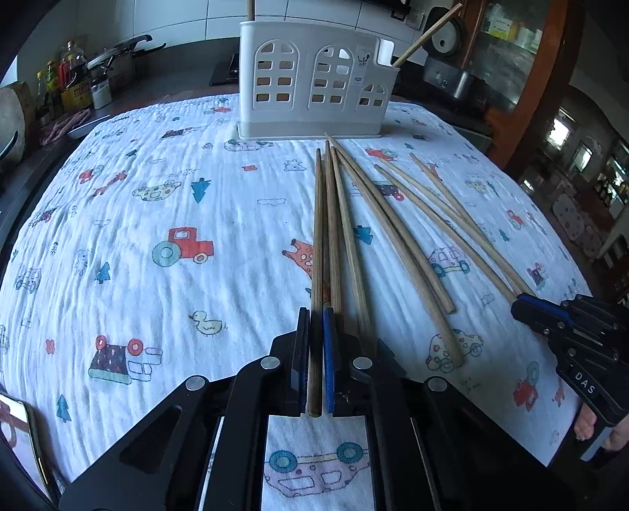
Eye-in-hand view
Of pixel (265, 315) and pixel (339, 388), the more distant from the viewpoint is pixel (265, 315).
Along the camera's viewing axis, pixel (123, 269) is 12.7 cm out.
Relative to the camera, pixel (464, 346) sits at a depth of 13.1 cm.
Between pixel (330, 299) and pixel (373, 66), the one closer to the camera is pixel (330, 299).
